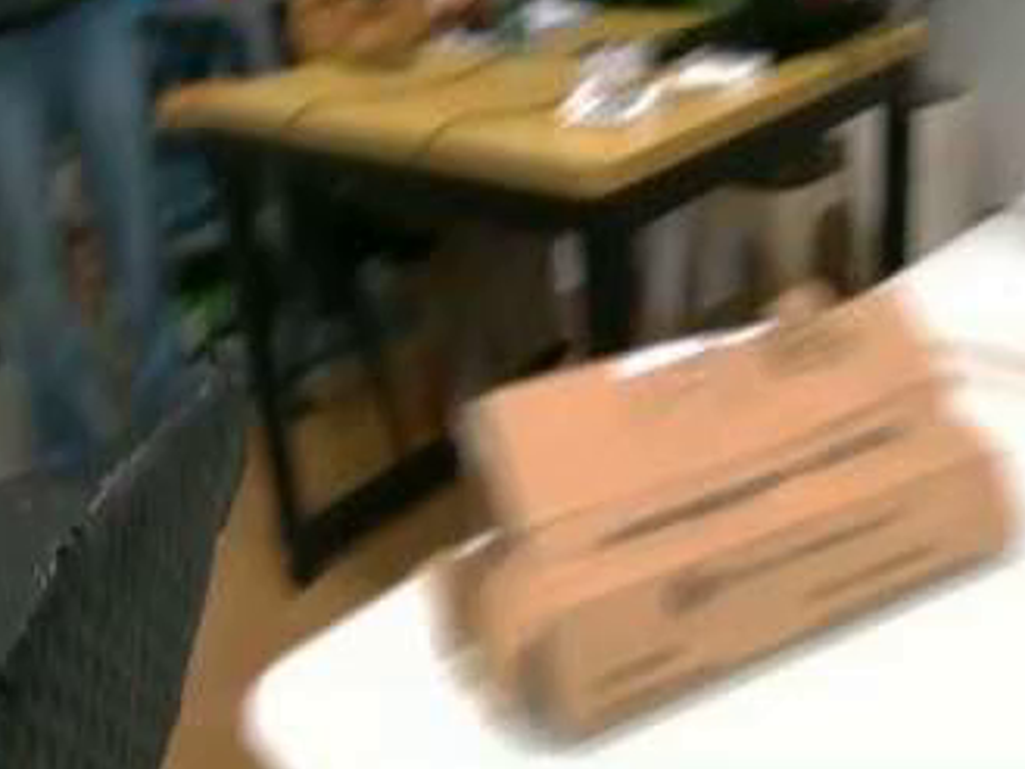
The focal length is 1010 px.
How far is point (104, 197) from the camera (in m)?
2.24
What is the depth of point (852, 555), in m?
0.41
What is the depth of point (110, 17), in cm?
218.5
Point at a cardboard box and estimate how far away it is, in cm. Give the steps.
Position in the image: (699, 509)
Opposite edges: (457, 600), (942, 388)
Size in the image = sqrt((942 - 457)^2 + (600 - 388)^2) = 529 px
Real size: about 22.3 cm
Depth = focal length * real size / size in the image = 1010 * 22.3 / 529 = 42.6 cm
